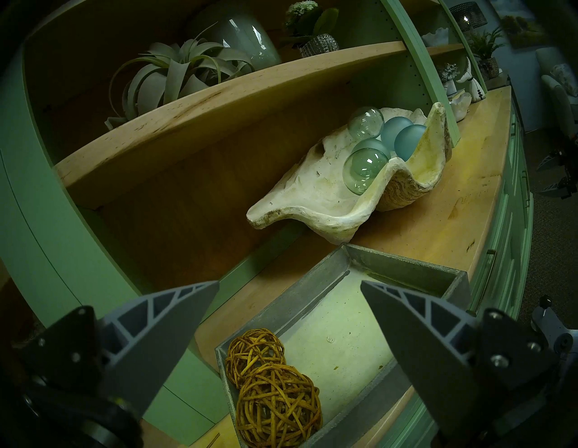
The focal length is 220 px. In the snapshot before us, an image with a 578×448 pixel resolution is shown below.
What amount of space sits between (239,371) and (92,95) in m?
0.598

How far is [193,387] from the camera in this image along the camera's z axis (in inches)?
9.05

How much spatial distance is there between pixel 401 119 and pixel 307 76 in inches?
13.05

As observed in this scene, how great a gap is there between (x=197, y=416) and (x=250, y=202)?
18.07 inches

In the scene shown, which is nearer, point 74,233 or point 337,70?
point 74,233

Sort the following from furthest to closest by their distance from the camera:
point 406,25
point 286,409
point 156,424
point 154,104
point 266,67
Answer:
point 406,25 > point 266,67 > point 154,104 > point 156,424 > point 286,409

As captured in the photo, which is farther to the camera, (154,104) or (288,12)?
(288,12)

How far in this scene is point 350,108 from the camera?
0.760 meters

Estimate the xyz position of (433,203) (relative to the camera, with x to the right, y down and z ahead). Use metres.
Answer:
(0.300, -0.046, 0.427)

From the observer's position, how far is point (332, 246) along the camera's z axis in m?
0.495

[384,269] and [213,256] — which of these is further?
[213,256]

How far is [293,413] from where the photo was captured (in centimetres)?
15.3

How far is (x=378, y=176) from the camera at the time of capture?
32.5 cm

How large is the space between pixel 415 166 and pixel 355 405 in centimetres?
41.1

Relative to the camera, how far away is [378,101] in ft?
2.335

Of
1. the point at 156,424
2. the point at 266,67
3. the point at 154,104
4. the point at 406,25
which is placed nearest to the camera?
the point at 156,424

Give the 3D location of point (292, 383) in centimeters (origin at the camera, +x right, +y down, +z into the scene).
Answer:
(0.4, 13.9, 18.0)

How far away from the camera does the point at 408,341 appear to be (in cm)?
7.4

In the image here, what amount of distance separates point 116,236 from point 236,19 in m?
0.513

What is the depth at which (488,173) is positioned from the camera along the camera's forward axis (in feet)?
1.307

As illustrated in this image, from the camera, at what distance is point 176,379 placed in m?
0.221

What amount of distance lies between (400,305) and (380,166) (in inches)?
16.80

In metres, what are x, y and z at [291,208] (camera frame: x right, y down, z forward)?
(0.005, -0.025, 0.336)
